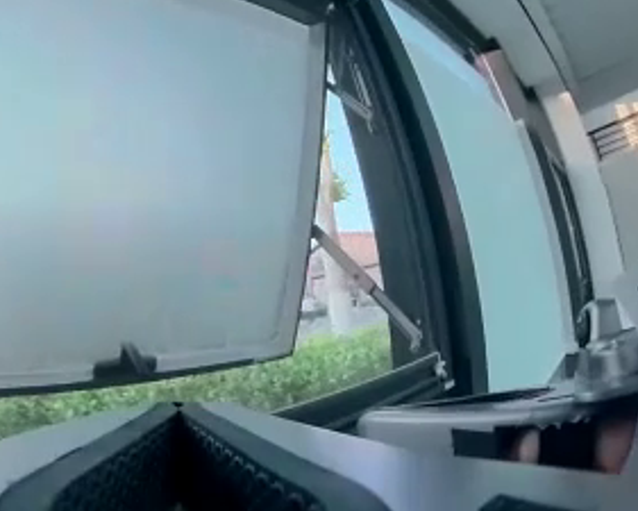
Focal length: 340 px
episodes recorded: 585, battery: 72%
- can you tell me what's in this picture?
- a frosted window panel is propped open on metal arms, with greenery and a tree trunk visible outside and parts of a gripper along the bottom.
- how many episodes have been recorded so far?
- 585 episodes
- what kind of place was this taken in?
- it's right by a dark-framed window that looks out onto some greenery.
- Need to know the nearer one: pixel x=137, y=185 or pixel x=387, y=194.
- Pixel x=137, y=185.
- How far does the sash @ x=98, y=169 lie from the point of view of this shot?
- About 44.9 cm.
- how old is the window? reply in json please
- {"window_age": null, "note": "can't tell from the photo"}
